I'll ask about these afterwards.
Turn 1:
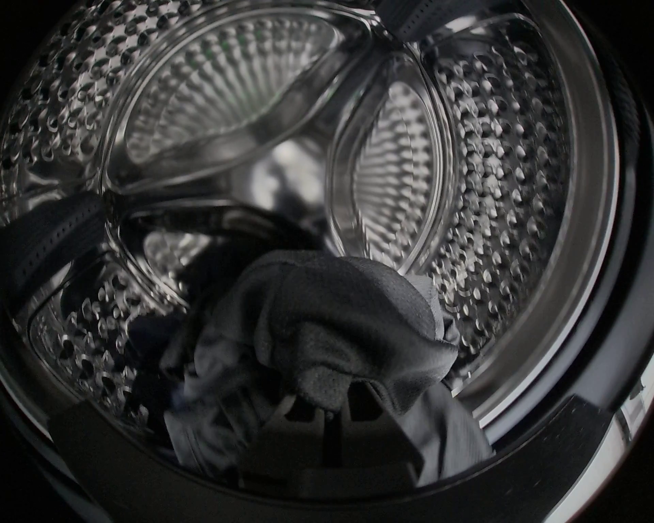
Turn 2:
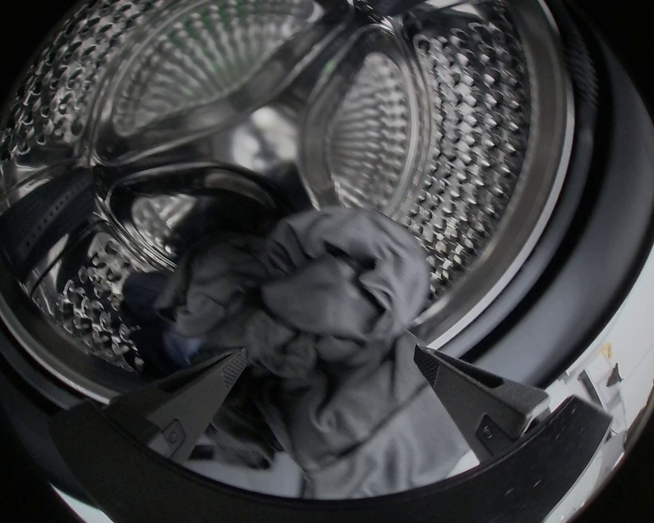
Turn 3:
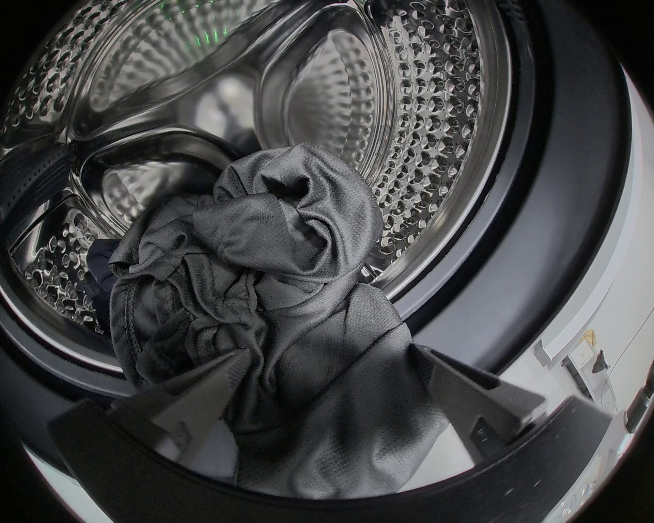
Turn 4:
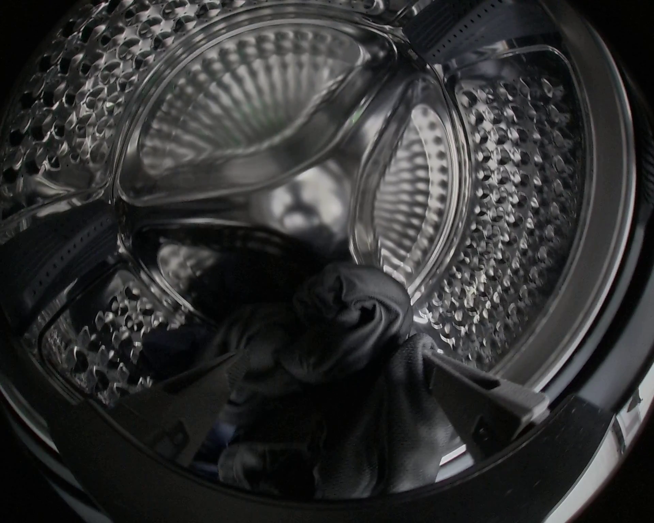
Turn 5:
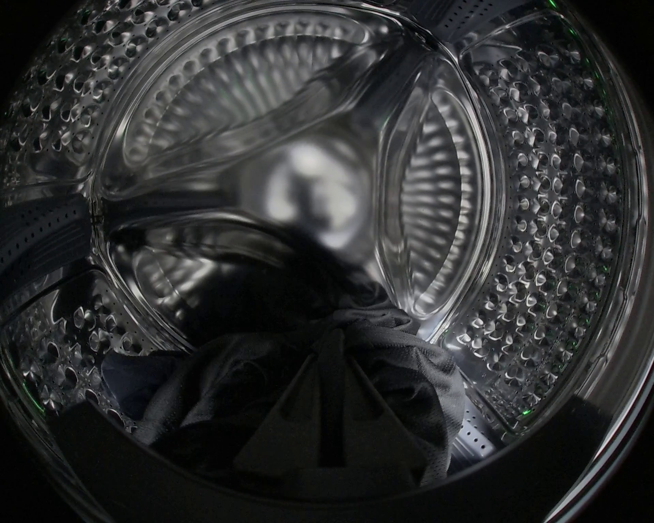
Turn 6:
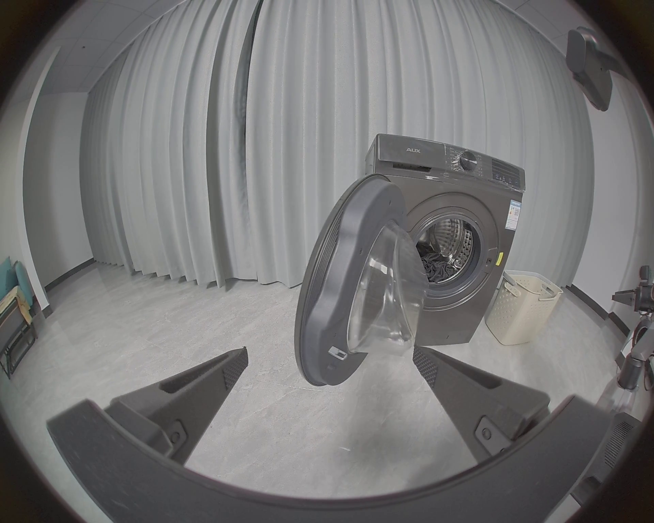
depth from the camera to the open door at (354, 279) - 23.6 cm
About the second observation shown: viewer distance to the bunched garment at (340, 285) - 10.9 cm
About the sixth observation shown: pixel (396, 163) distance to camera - 46.8 cm
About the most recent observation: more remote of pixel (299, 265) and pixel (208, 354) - pixel (299, 265)
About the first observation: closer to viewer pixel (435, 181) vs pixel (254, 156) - pixel (254, 156)
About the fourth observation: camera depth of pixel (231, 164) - 14.2 cm
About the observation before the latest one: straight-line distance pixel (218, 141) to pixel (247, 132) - 2.4 cm
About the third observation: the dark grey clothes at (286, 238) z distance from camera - 10.4 cm
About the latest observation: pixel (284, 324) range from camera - 91.4 cm
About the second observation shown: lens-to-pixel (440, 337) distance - 11.7 cm
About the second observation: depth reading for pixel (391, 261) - 11.1 cm
